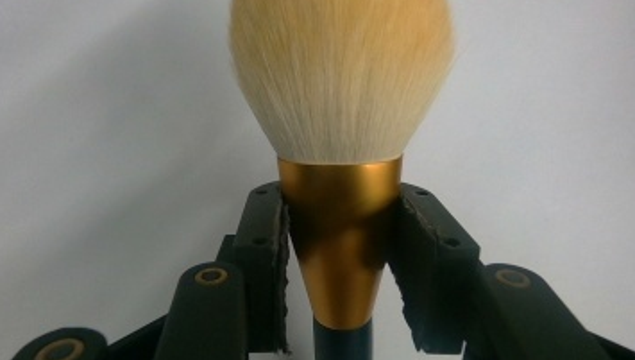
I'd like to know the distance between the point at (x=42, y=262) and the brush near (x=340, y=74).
119 mm
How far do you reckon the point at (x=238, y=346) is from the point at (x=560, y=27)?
roughly 232 mm
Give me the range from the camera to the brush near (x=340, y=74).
66 mm from the camera.
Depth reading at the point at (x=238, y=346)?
I'd estimate 51 mm.
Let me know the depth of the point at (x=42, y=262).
About 123 mm.
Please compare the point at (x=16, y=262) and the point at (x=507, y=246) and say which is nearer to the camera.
The point at (x=16, y=262), by the look of it.
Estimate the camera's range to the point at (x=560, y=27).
I'd estimate 208 mm.
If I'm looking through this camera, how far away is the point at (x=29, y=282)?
121 mm, roughly.
